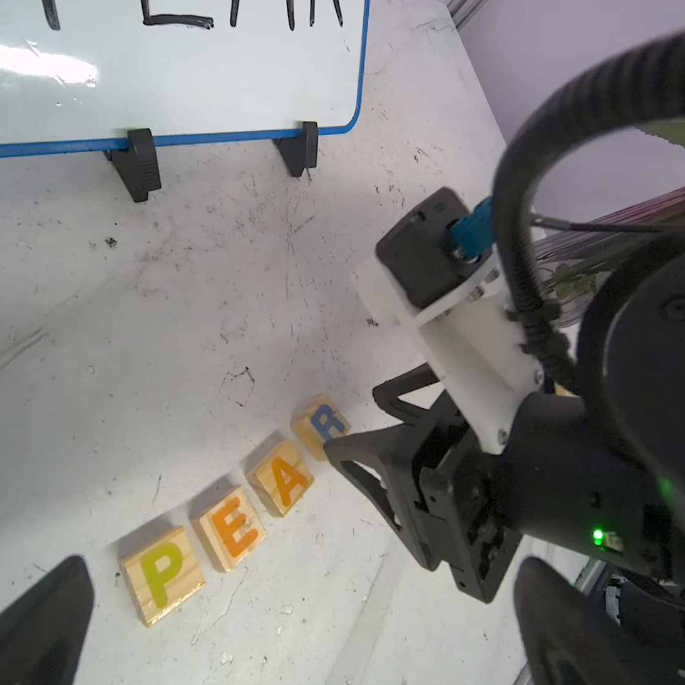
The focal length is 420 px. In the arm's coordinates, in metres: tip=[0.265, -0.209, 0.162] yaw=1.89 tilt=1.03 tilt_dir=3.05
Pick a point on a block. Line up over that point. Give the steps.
Block: at (162, 570)
Where the gripper would land: (153, 566)
Error right in the image ≈ 0.005 m
Error up in the image ≈ -0.002 m
Image right, in the arm's axes = (cos(yaw), sin(yaw)) = (cos(1.89), sin(1.89)) = (-0.314, 0.949)
Image up, in the arm's axes = (-sin(yaw), cos(yaw)) = (-0.949, -0.314)
Move = error right · image right + error up · image up = 0.005 · (-0.314, 0.949) + (-0.002) · (-0.949, -0.314) = (0.000, 0.005) m
Goal = tip + move = (0.265, -0.209) + (0.000, 0.005) = (0.265, -0.204) m
Distance to move = √(0.000² + 0.005²) = 0.005 m
Already lined up (within 0.02 m)? 0.005 < 0.02, so yes
